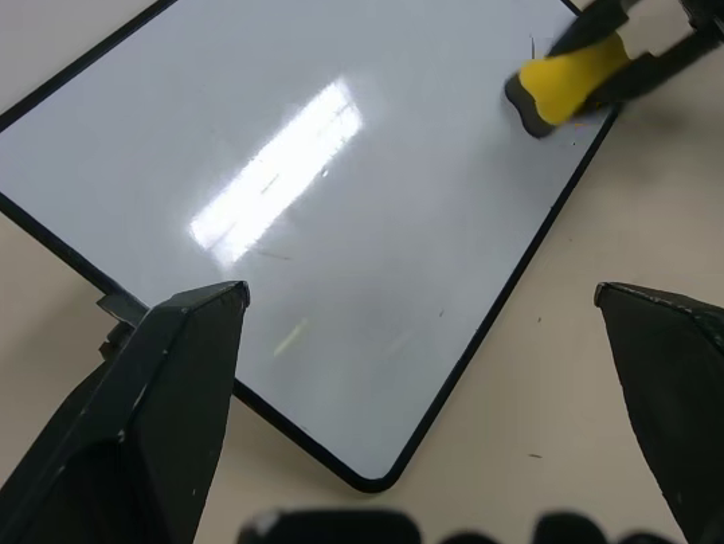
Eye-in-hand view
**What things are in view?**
Whiteboard, yellow and black eraser, robot grippers, table

**Estimate the distance between the camera and the spot at (438, 55). Measure in inches. Digits only.**
10.1

**What depth does the camera see the spot at (384, 306) at? Measure in inches. Digits only.**
8.5

**From the camera, how far is the spot at (591, 220)? Measure in inches. Digits only.**
10.0

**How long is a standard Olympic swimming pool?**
A standard Olympic swimming pool is 50 metres long.

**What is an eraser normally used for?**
Wiping off marks

**Is it the case that the spot located at (532, 49) lies farther from the camera than the spot at (220, 35)?**
Yes

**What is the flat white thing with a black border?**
Whiteboard

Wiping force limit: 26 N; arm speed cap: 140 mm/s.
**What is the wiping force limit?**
26 N

